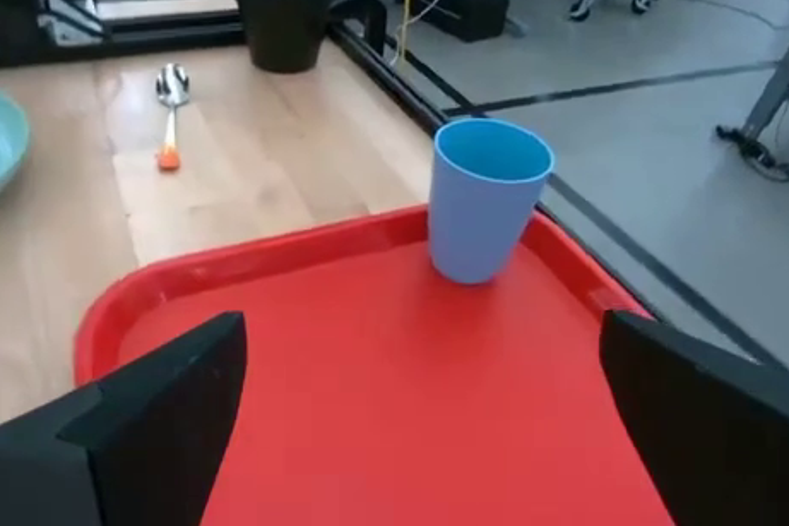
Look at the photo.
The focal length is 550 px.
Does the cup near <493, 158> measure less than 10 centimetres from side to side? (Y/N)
Y.
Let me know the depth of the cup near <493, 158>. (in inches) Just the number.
15.4
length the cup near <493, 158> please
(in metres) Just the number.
0.116
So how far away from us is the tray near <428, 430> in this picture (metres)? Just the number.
0.316
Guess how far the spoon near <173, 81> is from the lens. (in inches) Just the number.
22.5
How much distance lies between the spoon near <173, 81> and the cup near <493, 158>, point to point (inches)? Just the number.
14.1
